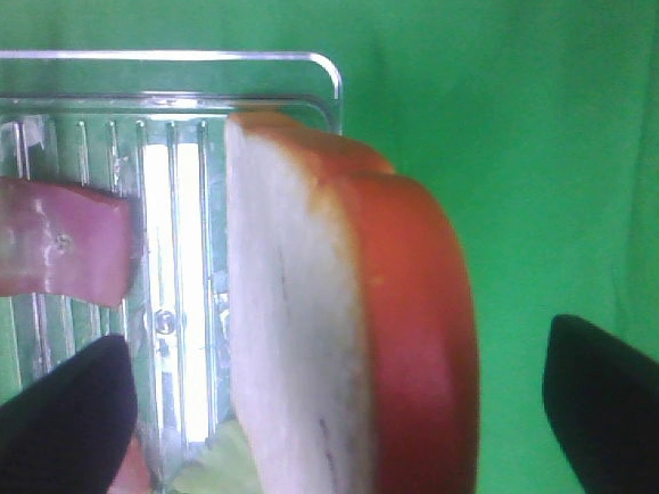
Can you tell me which is farther away, pixel 617,458 or pixel 129,332?
=> pixel 129,332
Can you see whether pixel 38,183 or pixel 657,459 is farther from the camera?
=> pixel 38,183
How far is pixel 616,15 from where the picture was taken? Report lengths in cm.
=> 19.1 centimeters
Work out whether pixel 101,402 or pixel 642,293 is the more distant one.
=> pixel 642,293
